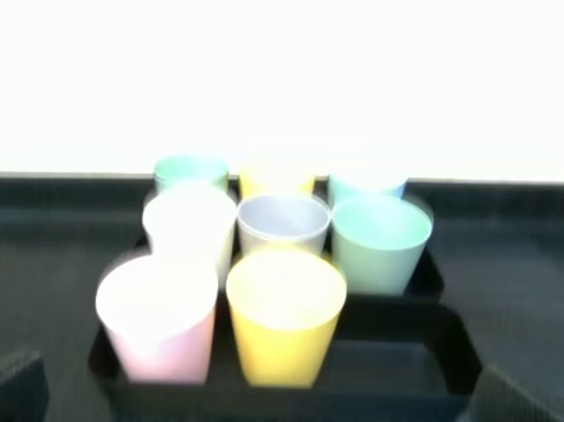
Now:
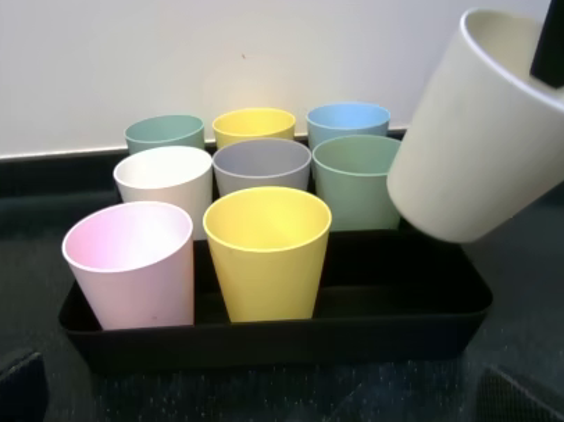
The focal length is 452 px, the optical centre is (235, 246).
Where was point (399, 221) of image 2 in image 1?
[406, 285]
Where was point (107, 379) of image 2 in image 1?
[126, 417]
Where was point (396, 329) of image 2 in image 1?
[395, 403]
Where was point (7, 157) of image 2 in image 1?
[37, 172]
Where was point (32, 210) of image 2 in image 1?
[58, 225]
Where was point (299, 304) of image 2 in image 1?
[307, 373]
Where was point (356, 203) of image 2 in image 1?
[369, 268]
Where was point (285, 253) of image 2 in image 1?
[300, 331]
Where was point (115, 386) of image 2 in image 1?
out of view
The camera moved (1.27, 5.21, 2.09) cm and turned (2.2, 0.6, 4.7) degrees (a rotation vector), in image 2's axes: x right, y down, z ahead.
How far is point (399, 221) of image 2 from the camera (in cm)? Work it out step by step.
Same point in image 1: (406, 285)
Lens distortion: small
With the camera's turn undone = (406, 285) rotated by (-2.2, -0.6, -4.7) degrees = (405, 288)
Disparity in y = 288 - 221 = 67 px
Pixels from centre = 288 - 246 = 42 px
Depth = (focal length * move down - pixels from centre * move ahead) / disparity = (452 * 5.21 - 42 * 2.09) / 67 = (2354.92 - 87.78) / 67 = 2267.14 / 67 = 33.8 cm
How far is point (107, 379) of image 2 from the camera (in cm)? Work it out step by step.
Same point in image 1: (126, 417)
Lens distortion: small
With the camera's turn undone = (126, 417) rotated by (-2.2, -0.6, -4.7) degrees = (135, 446)
Disparity in y = 446 - 379 = 67 px
Pixels from centre = 446 - 246 = 200 px
Depth = (focal length * move down - pixels from centre * move ahead) / disparity = (452 * 5.21 - 200 * 2.09) / 67 = (2354.92 - 418) / 67 = 1936.92 / 67 = 28.9 cm
